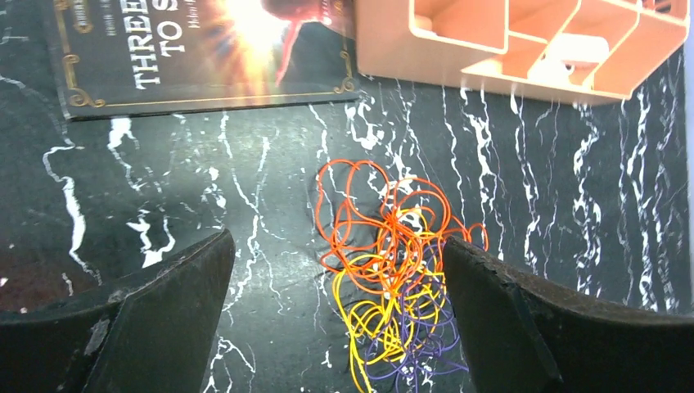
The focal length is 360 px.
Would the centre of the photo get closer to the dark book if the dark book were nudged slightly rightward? Yes
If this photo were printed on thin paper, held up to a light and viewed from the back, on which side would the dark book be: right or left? Right
